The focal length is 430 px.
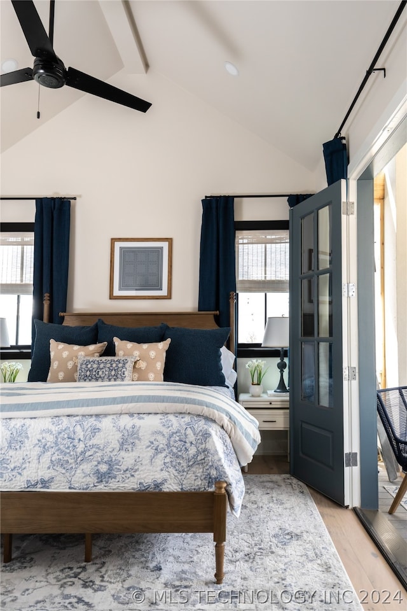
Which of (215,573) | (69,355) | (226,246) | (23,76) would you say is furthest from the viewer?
(226,246)

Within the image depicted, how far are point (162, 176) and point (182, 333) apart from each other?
5.60 feet

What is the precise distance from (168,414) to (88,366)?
1.21 meters

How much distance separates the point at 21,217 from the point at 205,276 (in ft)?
6.49

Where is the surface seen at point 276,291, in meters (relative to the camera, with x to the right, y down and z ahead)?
(0.71, -0.13, 4.22)

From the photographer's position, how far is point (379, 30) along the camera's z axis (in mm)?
2229

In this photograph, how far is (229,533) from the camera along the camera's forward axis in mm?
2471

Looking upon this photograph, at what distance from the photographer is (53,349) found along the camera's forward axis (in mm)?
3510

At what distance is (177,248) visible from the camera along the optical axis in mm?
4293

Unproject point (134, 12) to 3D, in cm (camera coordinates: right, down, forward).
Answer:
(-54, -227, 337)

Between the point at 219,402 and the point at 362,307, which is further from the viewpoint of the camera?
the point at 362,307

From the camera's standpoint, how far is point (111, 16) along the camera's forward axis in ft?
10.9

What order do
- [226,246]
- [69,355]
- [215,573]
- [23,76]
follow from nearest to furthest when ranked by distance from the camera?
[215,573] → [23,76] → [69,355] → [226,246]

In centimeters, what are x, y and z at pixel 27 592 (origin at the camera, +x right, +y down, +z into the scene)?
(-77, 125, 189)

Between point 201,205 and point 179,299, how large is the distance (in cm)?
96

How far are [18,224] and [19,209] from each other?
0.57 ft

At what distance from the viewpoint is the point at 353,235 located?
9.87 feet

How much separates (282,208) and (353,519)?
9.11ft

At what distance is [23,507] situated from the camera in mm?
2008

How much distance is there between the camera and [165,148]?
14.3 ft

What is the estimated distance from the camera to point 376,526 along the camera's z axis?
8.47 feet

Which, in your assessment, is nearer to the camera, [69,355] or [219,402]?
[219,402]

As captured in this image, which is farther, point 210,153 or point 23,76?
point 210,153
